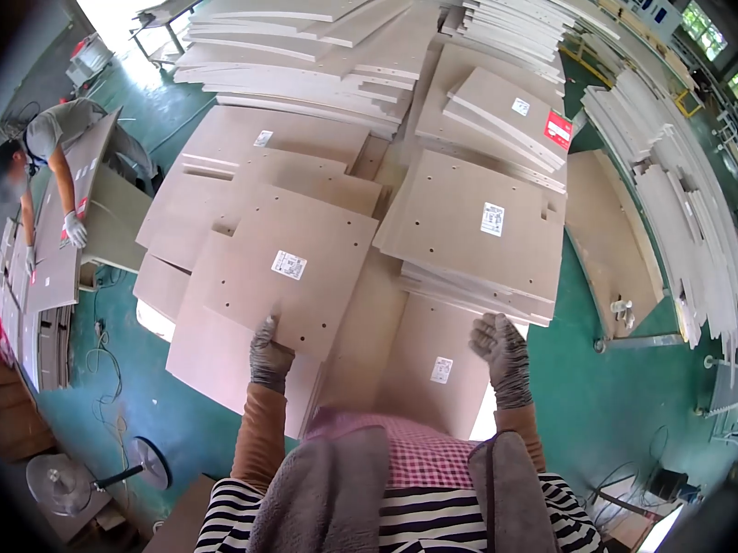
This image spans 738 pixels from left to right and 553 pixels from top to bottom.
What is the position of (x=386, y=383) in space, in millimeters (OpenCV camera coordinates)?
(38, 251, 629)

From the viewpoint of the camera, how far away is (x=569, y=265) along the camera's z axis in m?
1.34

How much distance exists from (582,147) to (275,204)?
189.3 cm

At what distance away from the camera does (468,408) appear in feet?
1.98

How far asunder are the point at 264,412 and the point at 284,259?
276 millimetres

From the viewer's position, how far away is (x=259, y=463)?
0.34 metres

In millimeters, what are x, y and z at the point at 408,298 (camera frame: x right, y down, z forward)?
(93, 52, 662)

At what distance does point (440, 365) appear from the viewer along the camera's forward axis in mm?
628

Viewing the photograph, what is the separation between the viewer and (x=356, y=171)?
2.389ft

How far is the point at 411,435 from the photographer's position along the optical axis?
31.8cm

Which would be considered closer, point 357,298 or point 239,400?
point 239,400

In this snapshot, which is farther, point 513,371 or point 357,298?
point 357,298

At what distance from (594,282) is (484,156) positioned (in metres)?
1.18

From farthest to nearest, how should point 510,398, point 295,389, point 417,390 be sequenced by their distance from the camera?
point 417,390
point 295,389
point 510,398

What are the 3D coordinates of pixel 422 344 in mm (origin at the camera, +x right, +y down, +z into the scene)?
(124, 160, 643)

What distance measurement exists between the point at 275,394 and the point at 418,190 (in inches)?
17.17

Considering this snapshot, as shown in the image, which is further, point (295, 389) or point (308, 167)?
point (308, 167)

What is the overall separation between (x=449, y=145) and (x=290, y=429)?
0.69 meters

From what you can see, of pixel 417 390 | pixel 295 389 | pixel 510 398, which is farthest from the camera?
pixel 417 390

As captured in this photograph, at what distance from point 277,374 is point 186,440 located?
1455 millimetres

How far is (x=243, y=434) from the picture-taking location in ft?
1.23

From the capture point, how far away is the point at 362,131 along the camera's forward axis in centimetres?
72.6

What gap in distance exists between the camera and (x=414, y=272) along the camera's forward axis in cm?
53.2
